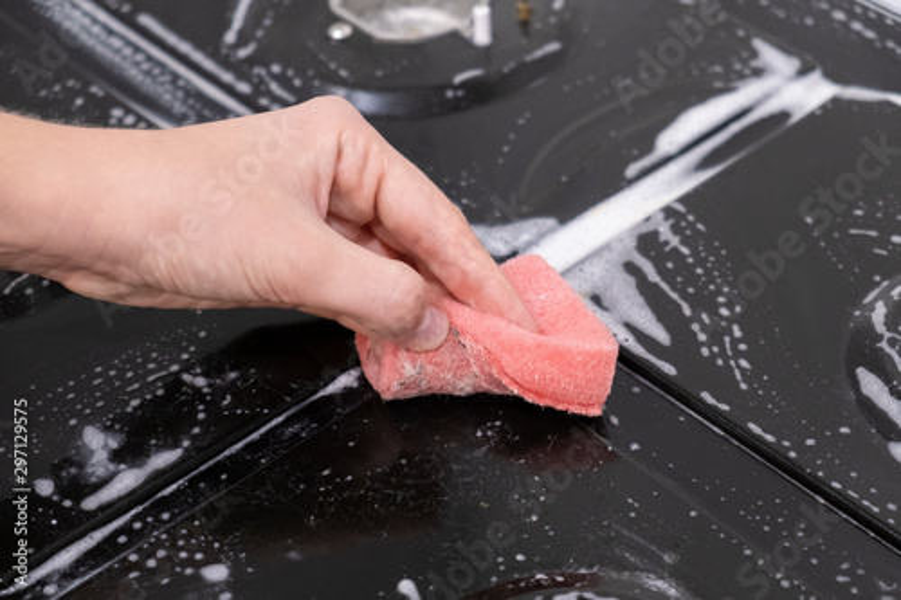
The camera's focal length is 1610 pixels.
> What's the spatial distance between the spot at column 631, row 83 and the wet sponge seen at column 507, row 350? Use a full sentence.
From the spot at column 631, row 83 to the wet sponge seen at column 507, row 350 it is 17.5 cm.
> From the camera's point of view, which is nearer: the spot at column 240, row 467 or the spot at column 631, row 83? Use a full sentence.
Looking at the spot at column 240, row 467 and the spot at column 631, row 83, the camera sits closer to the spot at column 240, row 467.
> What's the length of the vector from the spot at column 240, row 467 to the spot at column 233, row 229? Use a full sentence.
The spot at column 240, row 467 and the spot at column 233, row 229 are 8.2 cm apart.
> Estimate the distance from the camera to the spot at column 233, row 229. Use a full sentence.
The picture puts the spot at column 233, row 229 at a depth of 52.0 cm.
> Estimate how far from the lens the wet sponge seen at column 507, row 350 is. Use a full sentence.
Measured from the camera, the wet sponge seen at column 507, row 350 is 53.6 cm away.
